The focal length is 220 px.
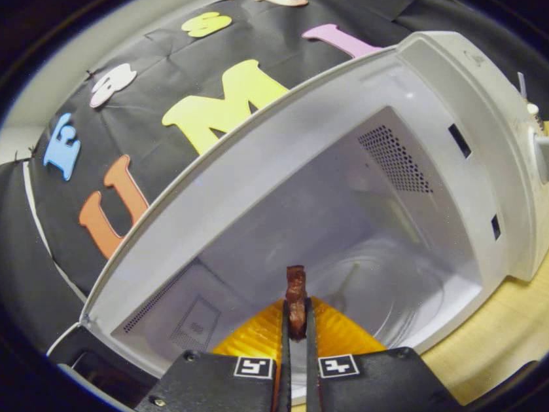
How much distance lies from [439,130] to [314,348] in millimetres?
139

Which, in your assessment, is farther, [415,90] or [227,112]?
[227,112]

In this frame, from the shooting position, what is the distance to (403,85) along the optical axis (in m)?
0.077

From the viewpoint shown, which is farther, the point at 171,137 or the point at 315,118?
the point at 171,137

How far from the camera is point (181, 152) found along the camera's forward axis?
1.713ft

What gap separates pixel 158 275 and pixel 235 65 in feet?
2.263

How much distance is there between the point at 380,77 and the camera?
0.076m

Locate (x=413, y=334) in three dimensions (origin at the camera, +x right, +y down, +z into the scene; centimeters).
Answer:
(12.5, 13.2, 12.5)

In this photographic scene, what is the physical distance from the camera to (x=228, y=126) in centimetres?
51.6

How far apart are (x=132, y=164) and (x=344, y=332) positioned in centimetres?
66.9

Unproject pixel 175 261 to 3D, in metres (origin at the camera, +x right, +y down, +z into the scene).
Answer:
(-0.046, 0.028, 0.087)

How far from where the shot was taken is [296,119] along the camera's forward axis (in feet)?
0.259

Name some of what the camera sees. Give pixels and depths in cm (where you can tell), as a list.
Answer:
- microwave [457,159]: 8.6 cm
- glass turntable [391,290]

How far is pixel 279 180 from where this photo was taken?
8.3 centimetres

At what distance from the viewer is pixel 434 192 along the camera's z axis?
0.367 feet

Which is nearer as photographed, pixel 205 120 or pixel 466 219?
pixel 466 219

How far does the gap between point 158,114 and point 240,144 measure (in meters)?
0.643

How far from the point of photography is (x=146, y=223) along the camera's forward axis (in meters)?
0.084
